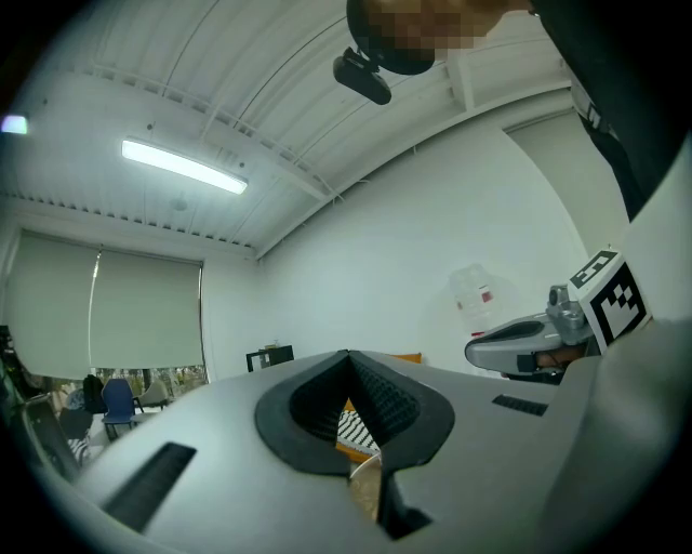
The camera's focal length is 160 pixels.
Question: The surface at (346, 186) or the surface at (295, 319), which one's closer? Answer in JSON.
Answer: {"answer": "surface at (346, 186)"}

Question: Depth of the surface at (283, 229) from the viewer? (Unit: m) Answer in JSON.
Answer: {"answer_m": 2.67}

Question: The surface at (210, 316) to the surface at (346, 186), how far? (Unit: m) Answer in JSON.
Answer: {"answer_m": 3.03}

